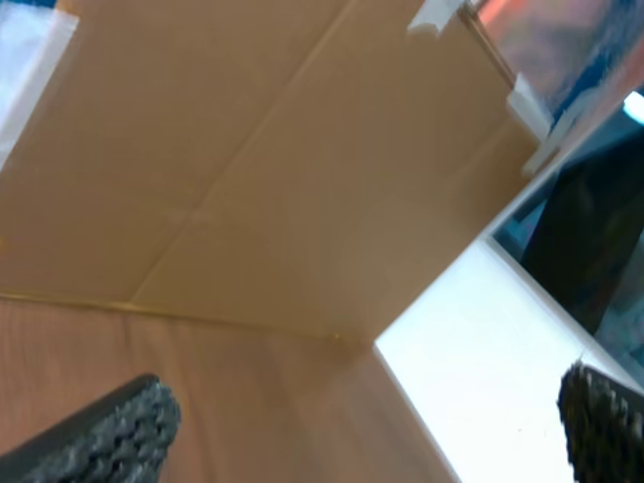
Which of the point at 307,71 and the point at 615,416 is at the front, depth-wise? point at 615,416
Please compute the straight-line distance between the point at 212,419 and the point at 448,236. Report lengths in centimetres. Digits only. 56.0
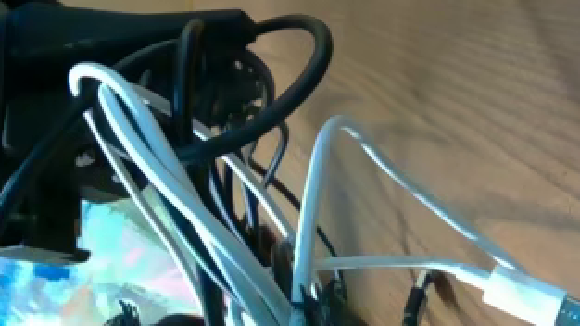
Which of the point at 275,41 and the point at 210,93 is at the front, depth-wise? point at 210,93
Please compute the straight-line distance between the point at 362,304 and the point at 545,225. Report lengths in centimetres. Digits only. 21.3
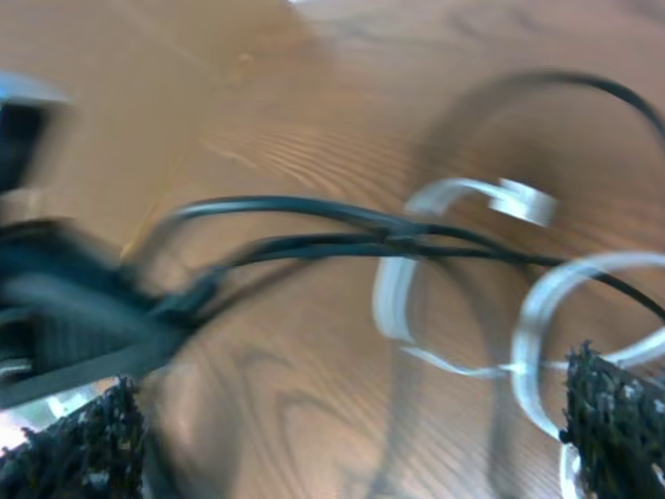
Which of the point at 262,452 and the point at 165,38 is at the front, depth-wise? point at 262,452
Please compute the straight-line distance between the point at 434,247 and the point at 193,467. Report lengths in centimetres. Digits only. 36.2
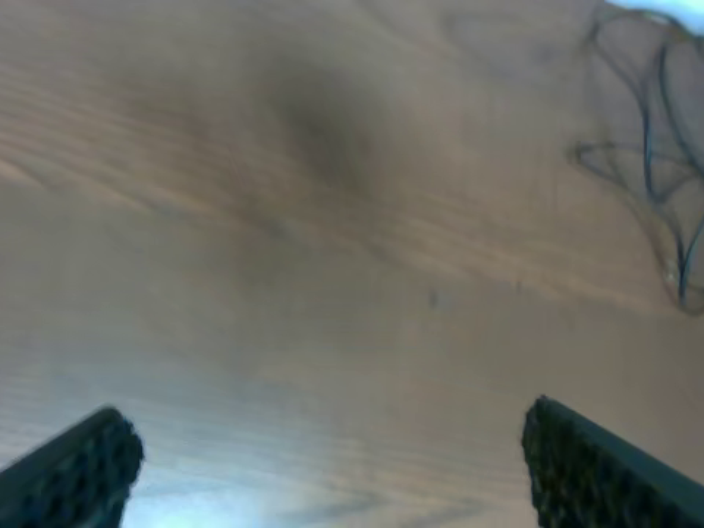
Which of the point at 506,251 and the point at 621,62 is at the front, depth-wise? point at 506,251
Please compute the straight-line distance between the point at 506,251 and the point at 317,311. Report lengths in centimetres. Digits only. 18.1
